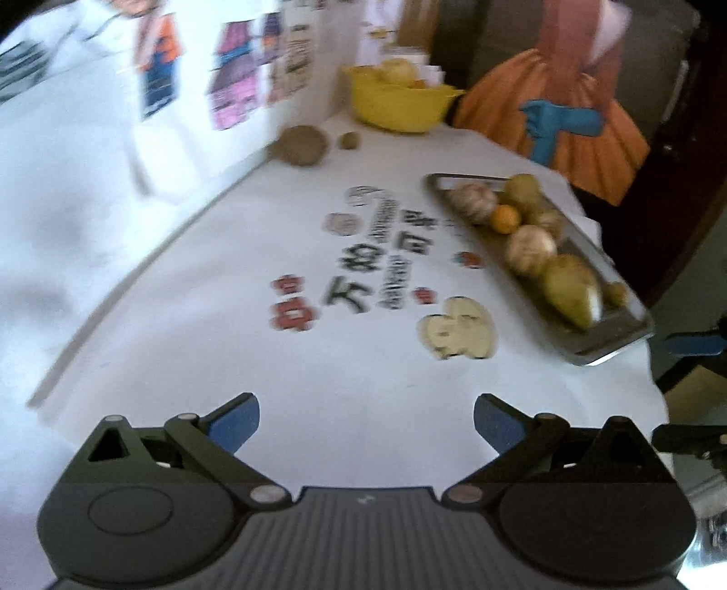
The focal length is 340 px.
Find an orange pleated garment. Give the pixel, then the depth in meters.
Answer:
[604,165], 0.748 meters

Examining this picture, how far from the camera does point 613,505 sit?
0.04m

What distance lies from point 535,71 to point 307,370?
927 mm

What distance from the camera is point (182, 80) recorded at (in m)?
0.19

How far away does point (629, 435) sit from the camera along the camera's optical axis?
6.9 cm

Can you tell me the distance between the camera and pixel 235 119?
0.899 feet

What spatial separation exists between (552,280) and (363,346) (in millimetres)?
184

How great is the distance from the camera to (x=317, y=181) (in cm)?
36.9

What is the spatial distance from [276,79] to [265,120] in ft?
0.17

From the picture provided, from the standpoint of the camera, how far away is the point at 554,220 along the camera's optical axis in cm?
33.7

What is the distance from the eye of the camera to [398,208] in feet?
1.17

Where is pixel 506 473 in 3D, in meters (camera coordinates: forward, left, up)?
(0.065, -0.032, -0.036)

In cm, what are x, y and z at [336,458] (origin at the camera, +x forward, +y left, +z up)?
(17.6, 1.6, -8.0)

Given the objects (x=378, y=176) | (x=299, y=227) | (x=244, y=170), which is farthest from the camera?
(x=378, y=176)

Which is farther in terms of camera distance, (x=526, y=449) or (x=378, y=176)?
(x=378, y=176)

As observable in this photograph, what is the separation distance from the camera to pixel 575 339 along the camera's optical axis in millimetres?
267

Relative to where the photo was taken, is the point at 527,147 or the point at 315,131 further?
the point at 527,147

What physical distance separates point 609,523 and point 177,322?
247 millimetres
